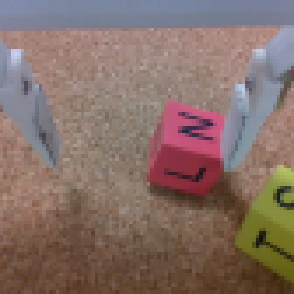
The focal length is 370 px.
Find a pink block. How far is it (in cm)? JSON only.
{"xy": [187, 152], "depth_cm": 17.9}
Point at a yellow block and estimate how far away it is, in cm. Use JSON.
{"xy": [264, 232], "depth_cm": 16.8}
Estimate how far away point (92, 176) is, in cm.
21.1
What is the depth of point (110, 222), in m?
0.191
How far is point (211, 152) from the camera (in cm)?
18.0
